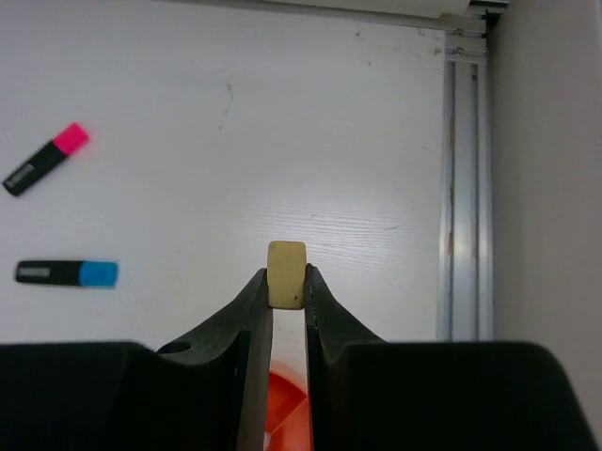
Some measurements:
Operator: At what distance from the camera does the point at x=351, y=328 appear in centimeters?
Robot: About 8.6 cm
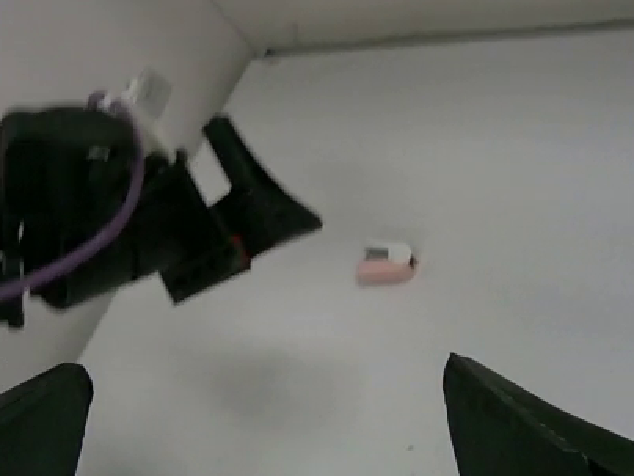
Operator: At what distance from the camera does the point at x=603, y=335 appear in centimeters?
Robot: About 52.0 cm
